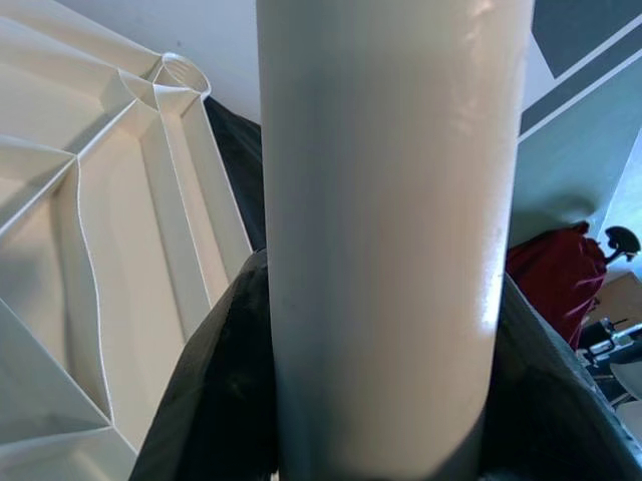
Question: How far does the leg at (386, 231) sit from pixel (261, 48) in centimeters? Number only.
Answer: 3.3

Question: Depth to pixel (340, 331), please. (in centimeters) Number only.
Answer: 5.5

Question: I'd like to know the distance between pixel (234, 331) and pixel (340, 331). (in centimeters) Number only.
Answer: 1.9

